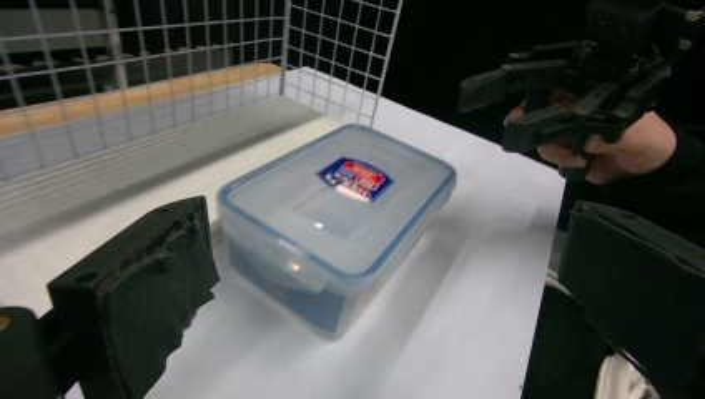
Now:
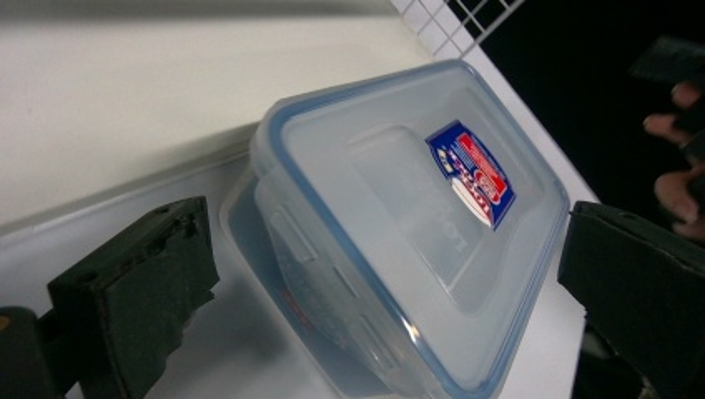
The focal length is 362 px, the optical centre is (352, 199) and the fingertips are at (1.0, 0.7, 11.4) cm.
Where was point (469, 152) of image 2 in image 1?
[351, 169]
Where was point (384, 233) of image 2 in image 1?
[290, 220]
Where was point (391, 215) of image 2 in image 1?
[294, 212]
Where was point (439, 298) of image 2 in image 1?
[329, 240]
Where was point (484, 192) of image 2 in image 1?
[363, 186]
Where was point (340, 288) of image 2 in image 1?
[274, 253]
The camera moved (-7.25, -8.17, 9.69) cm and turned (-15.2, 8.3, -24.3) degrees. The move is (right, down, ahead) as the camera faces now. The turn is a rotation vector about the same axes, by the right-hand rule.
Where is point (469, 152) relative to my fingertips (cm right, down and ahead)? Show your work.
In image 1: (351, 169)
Lens distortion: small
Corrected for the turn = (351, 169) rotated by (15.2, -8.3, 24.3) degrees = (332, 61)
Disparity in x = 332 - 469 = -137 px
Pixels from centre = 332 - 352 = -20 px
Depth = (focal length * move right - pixels from centre * move ahead) / disparity = (362 * (-7.25) - (-20) * 9.69) / (-137) = (-2624.5 - (-193.8)) / (-137) = -2430.7 / (-137) = 17.7 cm
Right of the camera = (x - centre x) * depth / focal length = (469 - 352) * 17.7 / 362 = 5.7 cm
Down from the camera = (y - centre y) * depth / focal length = (152 - 199) * 17.7 / 362 = -2.3 cm
From the fingertips = (right, down, depth) - fingertips = (5.7, -2.3, 17.7) - (1.0, 0.7, 11.4) = (4.7, -3.0, 6.3) cm
Would closing now pinch that exact spot? no
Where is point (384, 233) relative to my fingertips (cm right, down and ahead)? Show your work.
In image 1: (290, 220)
Lens distortion: small
Corrected for the turn = (290, 220) rotated by (15.2, -8.3, 24.3) degrees = (250, 83)
Disparity in y = 83 - 233 = -150 px
Pixels from centre = 83 - 199 = -116 px
Depth = (focal length * move down - pixels from centre * move ahead) / disparity = (362 * (-8.17) - (-116) * 9.69) / (-150) = (-2957.54 - (-1124.04)) / (-150) = -1833.5 / (-150) = 12.2 cm
Right of the camera = (x - centre x) * depth / focal length = (384 - 352) * 12.2 / 362 = 1.1 cm
Down from the camera = (y - centre y) * depth / focal length = (233 - 199) * 12.2 / 362 = 1.1 cm
From the fingertips = (right, down, depth) - fingertips = (1.1, 1.1, 12.2) - (1.0, 0.7, 11.4) = (0.1, 0.4, 0.8) cm
Would closing now pinch that exact spot? maybe
